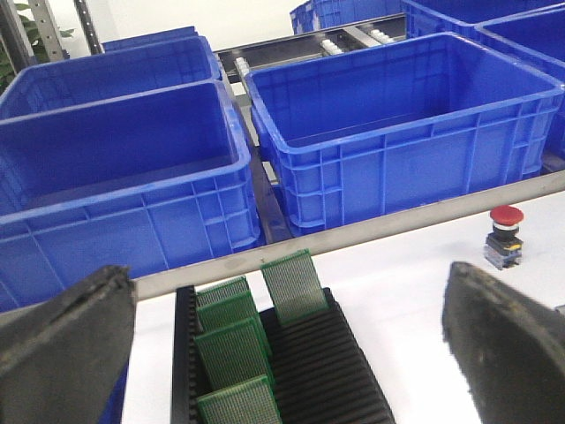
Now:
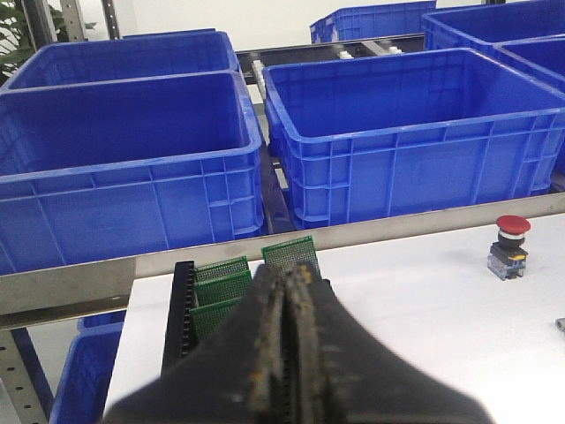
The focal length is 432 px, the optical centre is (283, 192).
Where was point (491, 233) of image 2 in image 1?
[486, 222]
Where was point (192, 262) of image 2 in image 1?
[192, 287]
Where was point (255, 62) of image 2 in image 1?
[238, 59]
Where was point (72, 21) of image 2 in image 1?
[49, 36]
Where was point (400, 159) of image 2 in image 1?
[390, 158]
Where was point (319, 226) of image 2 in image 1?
[315, 231]
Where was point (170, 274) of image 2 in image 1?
[173, 293]
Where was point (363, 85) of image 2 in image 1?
[347, 80]
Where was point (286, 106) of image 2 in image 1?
[272, 112]
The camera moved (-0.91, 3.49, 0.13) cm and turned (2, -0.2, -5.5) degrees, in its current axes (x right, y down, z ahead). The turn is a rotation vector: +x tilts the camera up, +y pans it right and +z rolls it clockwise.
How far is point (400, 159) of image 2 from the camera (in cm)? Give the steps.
Match in image 1: (390, 158)
Lens distortion: small
Without the rotation = (390, 158) rotated by (-2, 0.2, 5.5) degrees = (393, 184)
Shift in y = 184 - 159 = 25 px
Pixels from centre = 184 - 192 = -8 px
Depth = (focal length * move down - pixels from centre * move ahead) / shift = (432 * 3.49 - (-8) * 0.13) / 25 = (1507.68 - (-1.04)) / 25 = 1508.72 / 25 = 60.3 cm
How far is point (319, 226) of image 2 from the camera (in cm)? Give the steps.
Match in image 1: (315, 231)
Lens distortion: small
Without the rotation = (315, 231) rotated by (-2, 0.2, 5.5) degrees = (312, 249)
Shift in y = 249 - 226 = 23 px
Pixels from centre = 249 - 192 = 57 px
Depth = (focal length * move down - pixels from centre * move ahead) / shift = (432 * 3.49 - 57 * 0.13) / 23 = (1507.68 - 7.41) / 23 = 1500.27 / 23 = 65.2 cm
